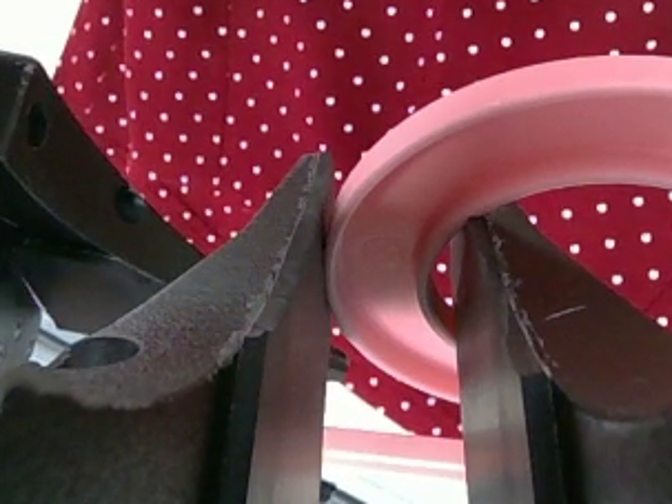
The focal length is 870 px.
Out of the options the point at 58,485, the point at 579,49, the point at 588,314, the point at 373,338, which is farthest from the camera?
the point at 579,49

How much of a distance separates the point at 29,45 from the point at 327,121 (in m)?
0.19

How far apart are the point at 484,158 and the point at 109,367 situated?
64mm

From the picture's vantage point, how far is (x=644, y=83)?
0.11 m

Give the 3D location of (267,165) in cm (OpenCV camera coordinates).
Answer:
(-2.8, -3.6, 36.2)

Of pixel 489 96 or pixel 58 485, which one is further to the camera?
pixel 489 96

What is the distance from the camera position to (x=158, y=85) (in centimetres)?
38.2

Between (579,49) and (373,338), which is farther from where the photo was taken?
(579,49)

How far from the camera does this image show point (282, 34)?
34.7cm

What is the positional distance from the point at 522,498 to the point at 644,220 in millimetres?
238

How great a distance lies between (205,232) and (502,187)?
274 mm

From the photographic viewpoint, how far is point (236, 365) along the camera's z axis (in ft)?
0.25

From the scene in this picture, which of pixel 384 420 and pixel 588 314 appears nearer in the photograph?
pixel 588 314

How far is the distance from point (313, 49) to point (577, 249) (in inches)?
5.10

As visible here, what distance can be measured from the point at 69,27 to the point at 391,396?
241 mm

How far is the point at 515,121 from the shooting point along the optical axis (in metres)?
0.12

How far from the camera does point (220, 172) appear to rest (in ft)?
1.23

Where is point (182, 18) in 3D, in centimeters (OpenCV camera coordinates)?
(-6.5, -10.0, 36.8)

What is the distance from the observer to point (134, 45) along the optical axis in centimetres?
38.3

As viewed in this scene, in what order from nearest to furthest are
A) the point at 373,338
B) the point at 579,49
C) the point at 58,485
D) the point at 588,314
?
1. the point at 58,485
2. the point at 588,314
3. the point at 373,338
4. the point at 579,49

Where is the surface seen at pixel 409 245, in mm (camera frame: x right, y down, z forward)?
(11, -1, 132)

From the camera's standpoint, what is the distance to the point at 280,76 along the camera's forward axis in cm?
35.2

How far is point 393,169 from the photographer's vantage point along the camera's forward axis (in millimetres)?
121
